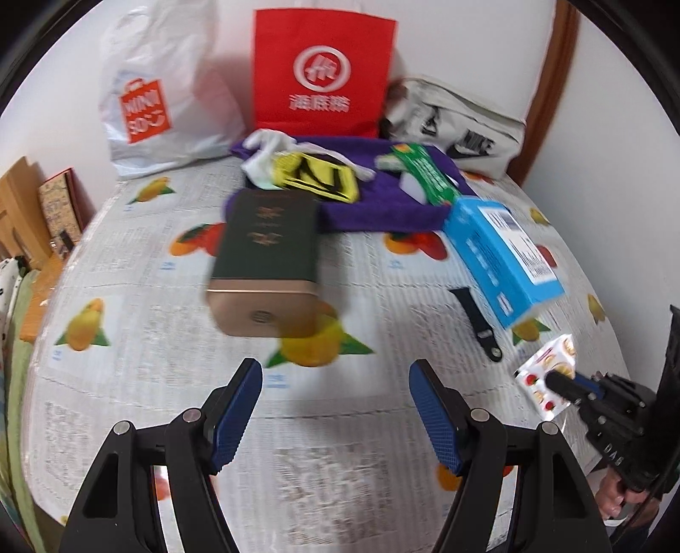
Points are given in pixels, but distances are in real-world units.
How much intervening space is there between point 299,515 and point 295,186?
30.5 cm

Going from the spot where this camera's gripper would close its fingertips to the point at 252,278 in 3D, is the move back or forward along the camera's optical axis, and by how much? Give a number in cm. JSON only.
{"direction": "forward", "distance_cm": 3.4}

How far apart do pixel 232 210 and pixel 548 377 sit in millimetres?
307

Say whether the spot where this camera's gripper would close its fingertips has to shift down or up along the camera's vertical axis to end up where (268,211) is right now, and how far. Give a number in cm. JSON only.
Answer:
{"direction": "up", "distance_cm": 10.5}

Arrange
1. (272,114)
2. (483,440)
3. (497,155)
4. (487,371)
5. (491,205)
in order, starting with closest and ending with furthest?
(483,440) < (487,371) < (491,205) < (272,114) < (497,155)

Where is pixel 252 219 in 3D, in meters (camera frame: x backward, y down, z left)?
(-0.196, -0.061, 0.067)

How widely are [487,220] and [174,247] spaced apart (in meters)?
0.357

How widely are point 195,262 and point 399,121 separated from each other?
0.439m

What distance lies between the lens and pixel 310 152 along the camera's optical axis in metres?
0.310

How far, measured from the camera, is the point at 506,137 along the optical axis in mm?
407

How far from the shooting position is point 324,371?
0.197 m

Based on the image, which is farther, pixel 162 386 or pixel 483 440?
pixel 162 386

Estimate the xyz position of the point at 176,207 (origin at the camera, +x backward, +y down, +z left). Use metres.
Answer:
(-0.291, -0.119, 0.216)

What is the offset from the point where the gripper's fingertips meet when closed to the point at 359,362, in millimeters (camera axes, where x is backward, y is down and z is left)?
(-75, 19, -19)

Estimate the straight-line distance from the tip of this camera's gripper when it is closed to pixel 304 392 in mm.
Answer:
70

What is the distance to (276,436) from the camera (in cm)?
16.3

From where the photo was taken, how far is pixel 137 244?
24.7 centimetres

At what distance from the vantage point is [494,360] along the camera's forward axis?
8.47 inches

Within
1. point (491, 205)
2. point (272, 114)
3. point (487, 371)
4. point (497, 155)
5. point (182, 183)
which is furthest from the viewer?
point (497, 155)

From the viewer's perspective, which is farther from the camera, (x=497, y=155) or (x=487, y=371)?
(x=497, y=155)

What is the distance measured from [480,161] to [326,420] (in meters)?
0.559

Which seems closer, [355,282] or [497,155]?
[355,282]

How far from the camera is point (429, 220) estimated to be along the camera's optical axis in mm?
299

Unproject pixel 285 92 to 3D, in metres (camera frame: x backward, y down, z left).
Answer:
(-0.332, -0.337, 0.084)

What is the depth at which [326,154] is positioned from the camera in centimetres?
32.6

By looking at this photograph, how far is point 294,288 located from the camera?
16.4cm

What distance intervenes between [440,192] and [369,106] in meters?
0.214
